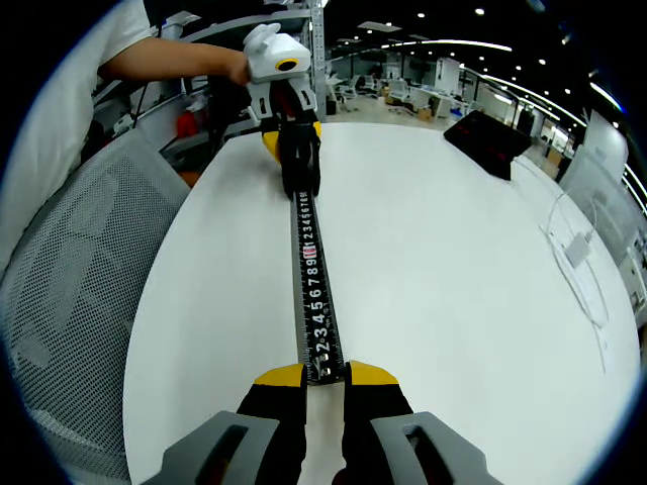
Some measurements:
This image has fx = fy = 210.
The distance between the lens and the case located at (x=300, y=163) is 227 millimetres.
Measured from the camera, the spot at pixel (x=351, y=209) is 230 millimetres away.
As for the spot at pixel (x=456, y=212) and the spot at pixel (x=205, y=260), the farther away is the spot at pixel (x=456, y=212).
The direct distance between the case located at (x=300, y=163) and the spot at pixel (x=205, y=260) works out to 148 millimetres.
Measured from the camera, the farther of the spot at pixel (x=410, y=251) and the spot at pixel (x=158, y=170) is the spot at pixel (x=158, y=170).
